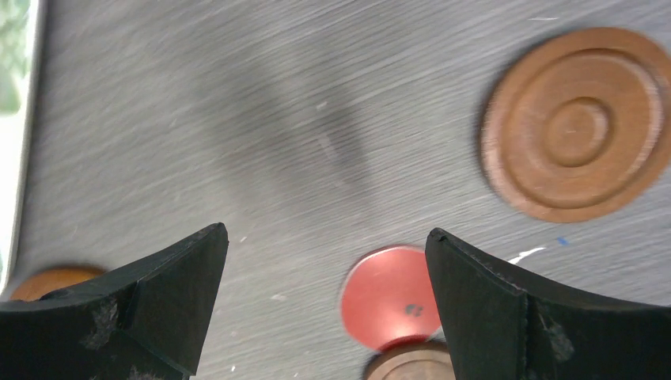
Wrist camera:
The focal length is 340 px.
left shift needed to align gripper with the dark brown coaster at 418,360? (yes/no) no
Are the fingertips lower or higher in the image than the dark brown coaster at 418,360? higher
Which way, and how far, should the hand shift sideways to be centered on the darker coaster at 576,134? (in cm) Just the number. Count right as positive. 14.6
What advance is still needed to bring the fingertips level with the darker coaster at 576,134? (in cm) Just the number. 7.0
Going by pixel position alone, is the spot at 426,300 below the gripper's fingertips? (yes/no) yes
